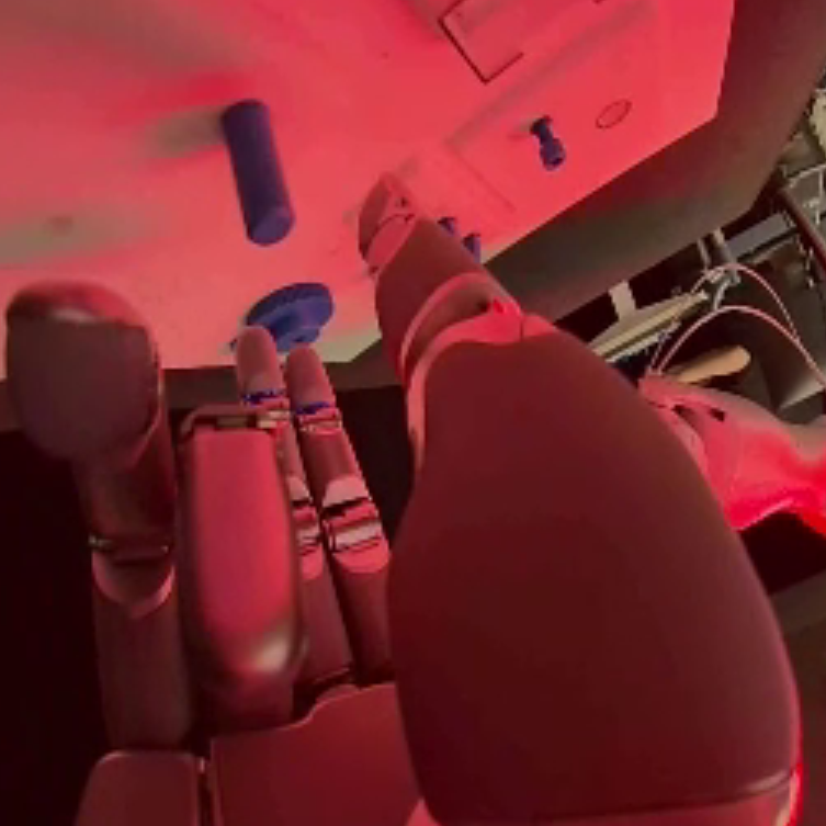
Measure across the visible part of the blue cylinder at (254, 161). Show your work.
Real size ≈ 4.2 cm
Opposite edges: (240, 104), (275, 242)
Size in pixels = √((275 - 240)² + (242 - 104)²) = 142 px
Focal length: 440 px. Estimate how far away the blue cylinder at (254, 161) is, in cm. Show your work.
Distance = focal length · real size / size in pixels = 440 · 4.2 / 142 = 13.0 cm
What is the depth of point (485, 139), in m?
0.207
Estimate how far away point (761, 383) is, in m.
1.402
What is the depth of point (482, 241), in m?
0.311
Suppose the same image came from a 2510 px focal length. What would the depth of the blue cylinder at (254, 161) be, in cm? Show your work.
Distance = focal length · real size / size in pixels = 2510 · 4.2 / 142 = 74.2 cm
